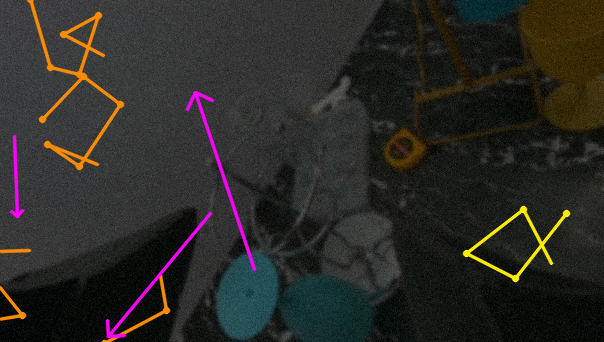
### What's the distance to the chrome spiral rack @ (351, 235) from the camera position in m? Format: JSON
{"result_m": 0.514}

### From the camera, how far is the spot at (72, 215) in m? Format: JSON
{"result_m": 0.503}

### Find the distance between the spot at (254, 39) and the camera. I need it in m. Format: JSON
{"result_m": 0.593}

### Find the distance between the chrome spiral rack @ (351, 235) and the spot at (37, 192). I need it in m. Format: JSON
{"result_m": 0.466}

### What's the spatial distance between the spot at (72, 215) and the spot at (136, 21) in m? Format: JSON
{"result_m": 0.308}

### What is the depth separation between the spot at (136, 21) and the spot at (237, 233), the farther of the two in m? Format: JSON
{"result_m": 0.226}

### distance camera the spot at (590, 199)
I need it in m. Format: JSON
{"result_m": 0.367}

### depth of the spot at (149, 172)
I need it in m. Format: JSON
{"result_m": 0.551}

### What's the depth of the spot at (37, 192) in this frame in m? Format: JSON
{"result_m": 0.467}

